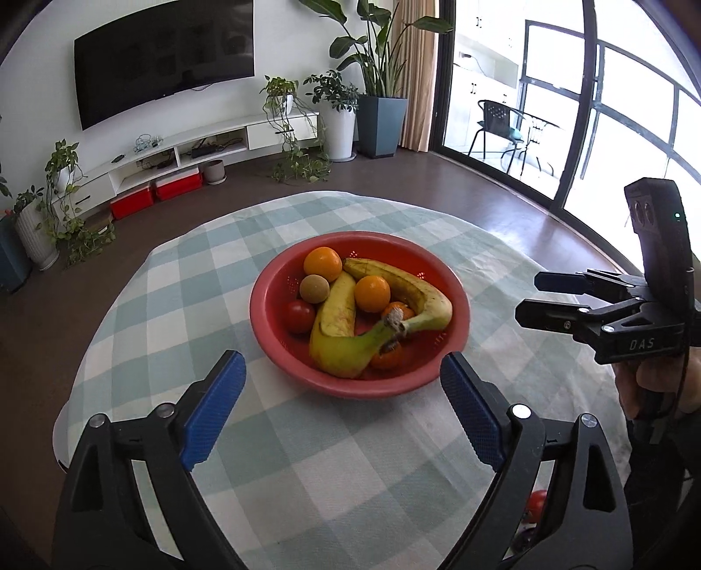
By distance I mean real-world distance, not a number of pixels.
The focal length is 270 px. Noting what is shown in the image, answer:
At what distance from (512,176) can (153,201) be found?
282.1 cm

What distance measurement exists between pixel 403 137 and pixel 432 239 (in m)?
2.33

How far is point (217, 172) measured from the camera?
1684 millimetres

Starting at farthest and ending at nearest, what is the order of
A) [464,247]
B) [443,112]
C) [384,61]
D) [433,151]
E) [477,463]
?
1. [433,151]
2. [443,112]
3. [384,61]
4. [464,247]
5. [477,463]

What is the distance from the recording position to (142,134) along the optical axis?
1342 mm

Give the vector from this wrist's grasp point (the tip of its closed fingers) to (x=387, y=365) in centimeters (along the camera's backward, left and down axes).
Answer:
(-7.8, -3.7, 3.4)

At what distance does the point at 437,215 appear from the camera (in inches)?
18.02

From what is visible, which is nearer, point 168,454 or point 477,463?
point 168,454

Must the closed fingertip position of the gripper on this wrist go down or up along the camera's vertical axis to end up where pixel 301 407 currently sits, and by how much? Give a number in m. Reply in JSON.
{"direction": "down", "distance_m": 0.072}

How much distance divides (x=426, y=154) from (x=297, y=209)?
93.37 inches

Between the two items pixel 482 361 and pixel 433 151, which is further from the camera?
pixel 433 151

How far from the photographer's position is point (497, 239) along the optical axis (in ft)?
1.34

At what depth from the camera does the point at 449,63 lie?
1767 mm

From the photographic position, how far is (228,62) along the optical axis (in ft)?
4.32

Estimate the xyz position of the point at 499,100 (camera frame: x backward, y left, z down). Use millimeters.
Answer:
(-2298, -1900, -2156)

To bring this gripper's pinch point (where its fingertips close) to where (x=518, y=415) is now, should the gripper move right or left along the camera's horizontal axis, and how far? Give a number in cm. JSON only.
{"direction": "right", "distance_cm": 5.5}

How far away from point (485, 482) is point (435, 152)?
2.81 m

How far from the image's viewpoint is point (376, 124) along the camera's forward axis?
73.49 inches

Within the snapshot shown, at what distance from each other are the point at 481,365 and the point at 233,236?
1.243ft

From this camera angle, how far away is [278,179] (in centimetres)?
173.4

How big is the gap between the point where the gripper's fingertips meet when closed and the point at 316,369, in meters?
0.06

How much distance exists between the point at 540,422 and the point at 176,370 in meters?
0.28

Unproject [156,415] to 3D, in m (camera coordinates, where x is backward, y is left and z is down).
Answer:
(-0.062, 0.058, 0.043)

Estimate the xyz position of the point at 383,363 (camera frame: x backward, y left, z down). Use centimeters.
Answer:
(-20.7, -3.3, 6.7)

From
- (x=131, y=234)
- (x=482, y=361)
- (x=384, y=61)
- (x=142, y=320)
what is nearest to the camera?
(x=482, y=361)

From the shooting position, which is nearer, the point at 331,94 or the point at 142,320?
the point at 142,320

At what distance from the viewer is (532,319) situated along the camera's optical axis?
0.14m
